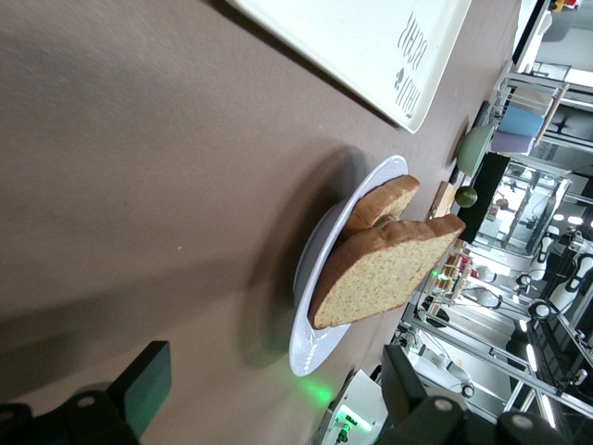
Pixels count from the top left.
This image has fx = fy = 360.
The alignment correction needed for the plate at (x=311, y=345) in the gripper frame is 2.1 cm right and 6.0 cm down.
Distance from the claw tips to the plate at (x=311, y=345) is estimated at 17.0 cm.
